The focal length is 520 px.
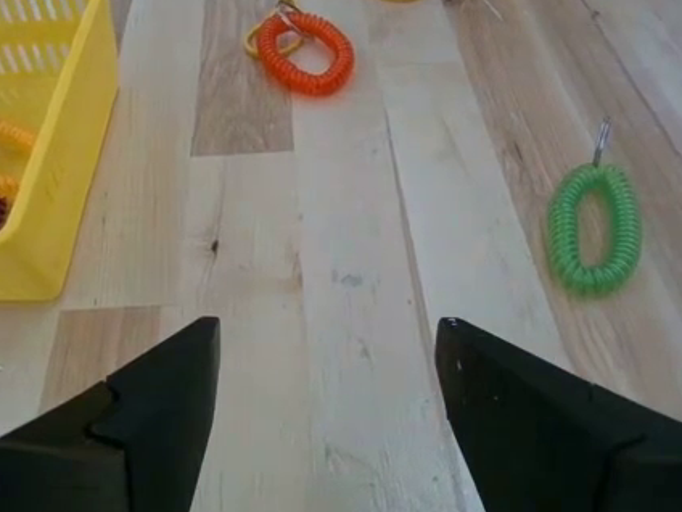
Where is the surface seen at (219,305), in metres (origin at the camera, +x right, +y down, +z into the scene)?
(-0.045, 0.018, 0.188)

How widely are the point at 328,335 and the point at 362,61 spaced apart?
151mm

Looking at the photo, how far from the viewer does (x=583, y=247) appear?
0.211 metres

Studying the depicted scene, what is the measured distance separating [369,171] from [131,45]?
0.151m

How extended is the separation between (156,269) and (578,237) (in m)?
0.163

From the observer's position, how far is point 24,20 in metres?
0.221

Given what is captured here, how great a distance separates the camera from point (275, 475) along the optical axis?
6.23 inches

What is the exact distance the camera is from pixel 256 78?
25.6cm

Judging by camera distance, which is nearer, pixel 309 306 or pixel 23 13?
pixel 309 306

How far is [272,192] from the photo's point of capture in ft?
0.712

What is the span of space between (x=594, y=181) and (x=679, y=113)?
0.218ft

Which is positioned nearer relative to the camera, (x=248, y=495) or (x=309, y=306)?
(x=248, y=495)

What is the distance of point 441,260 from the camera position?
204 millimetres

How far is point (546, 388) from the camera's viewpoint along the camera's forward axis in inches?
2.98

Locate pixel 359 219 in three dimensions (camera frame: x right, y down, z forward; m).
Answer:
(0.007, -0.015, 0.212)

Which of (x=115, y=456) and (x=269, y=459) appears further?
(x=269, y=459)

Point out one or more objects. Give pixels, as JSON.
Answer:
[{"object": "orange coil band", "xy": [309, 53]}, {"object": "green coil band", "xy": [595, 229]}]

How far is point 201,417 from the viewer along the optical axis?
0.291 ft
